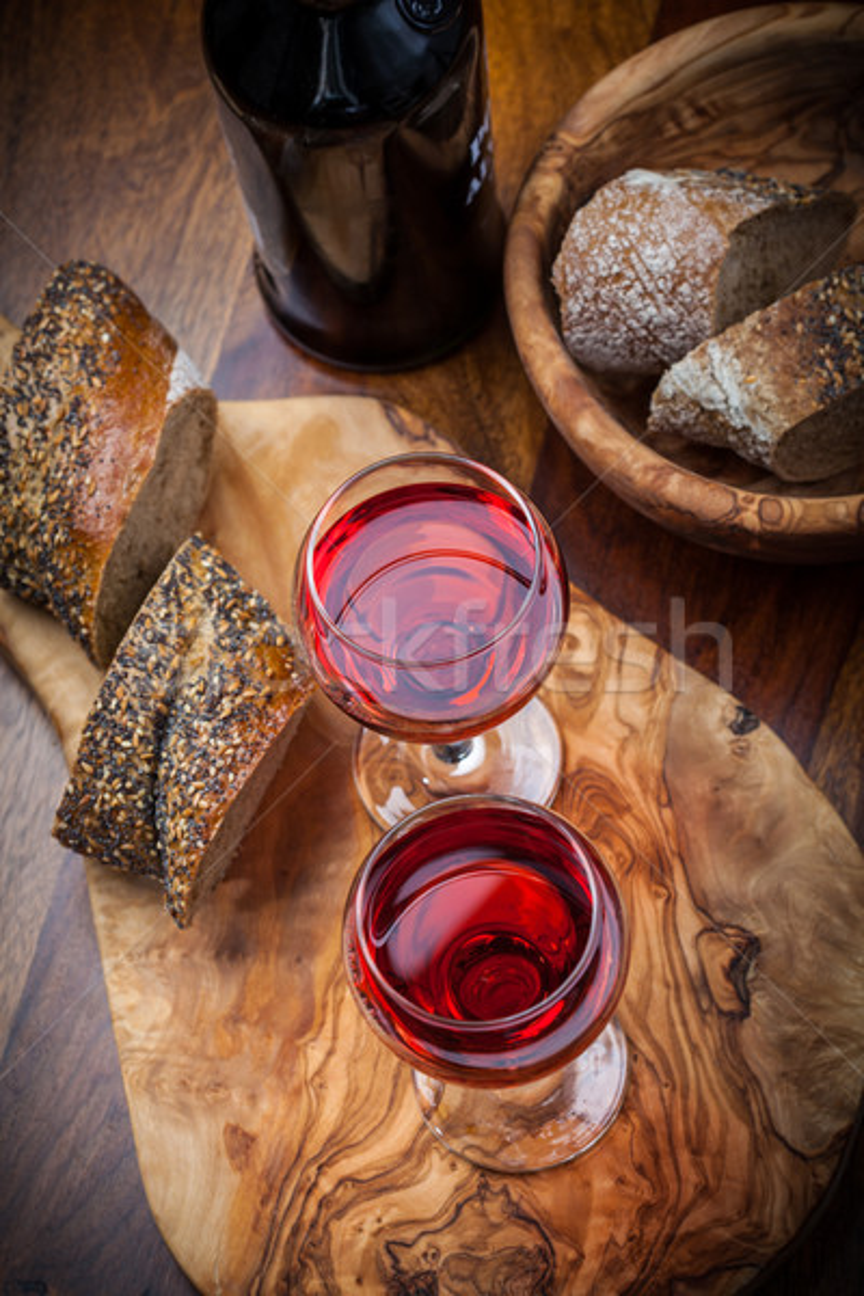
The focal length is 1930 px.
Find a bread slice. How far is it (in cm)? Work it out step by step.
Location: (184, 731)
Edges: (141, 873), (232, 571)
Apparent span = sqrt((232 - 141)**2 + (873 - 571)**2) = 315 px
Physical span ~ 9.7 cm
Distance from the camera = focal length * physical span / apparent span = 1930 * 9.7 / 315 = 59.4 cm
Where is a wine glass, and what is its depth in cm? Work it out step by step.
Location: (437, 631)
Edges: (407, 454), (463, 791)
Apparent span = sqrt((463 - 407)**2 + (791 - 454)**2) = 342 px
Physical span ~ 9.8 cm
Distance from the camera = focal length * physical span / apparent span = 1930 * 9.8 / 342 = 55.3 cm
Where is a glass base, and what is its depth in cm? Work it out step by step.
Location: (532, 1111)
Edges: (435, 1135), (625, 1085)
Apparent span = sqrt((625 - 435)**2 + (1135 - 1085)**2) = 196 px
Physical span ~ 5.7 cm
Distance from the camera = focal length * physical span / apparent span = 1930 * 5.7 / 196 = 56.1 cm
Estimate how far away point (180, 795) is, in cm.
58.3
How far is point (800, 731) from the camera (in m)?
0.618
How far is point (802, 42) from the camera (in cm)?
63.8
